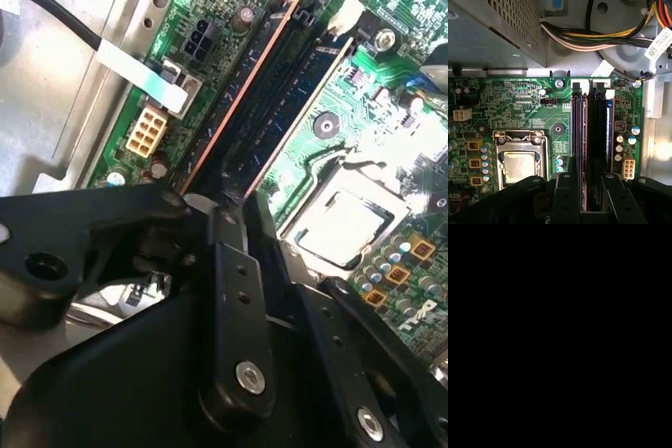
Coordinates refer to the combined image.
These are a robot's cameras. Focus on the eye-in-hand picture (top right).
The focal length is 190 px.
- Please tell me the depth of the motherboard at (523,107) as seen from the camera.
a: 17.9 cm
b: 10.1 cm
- a
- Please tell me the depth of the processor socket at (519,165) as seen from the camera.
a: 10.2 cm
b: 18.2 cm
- b
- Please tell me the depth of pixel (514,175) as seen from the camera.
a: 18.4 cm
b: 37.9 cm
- a
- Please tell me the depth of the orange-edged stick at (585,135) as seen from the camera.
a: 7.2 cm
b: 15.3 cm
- b
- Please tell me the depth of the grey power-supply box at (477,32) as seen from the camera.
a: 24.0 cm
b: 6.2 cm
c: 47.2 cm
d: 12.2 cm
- b
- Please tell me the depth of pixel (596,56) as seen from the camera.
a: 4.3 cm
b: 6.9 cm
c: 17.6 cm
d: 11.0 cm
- c
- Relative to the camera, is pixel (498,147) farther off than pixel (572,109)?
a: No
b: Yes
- b
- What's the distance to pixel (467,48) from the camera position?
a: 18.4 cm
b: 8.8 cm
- b
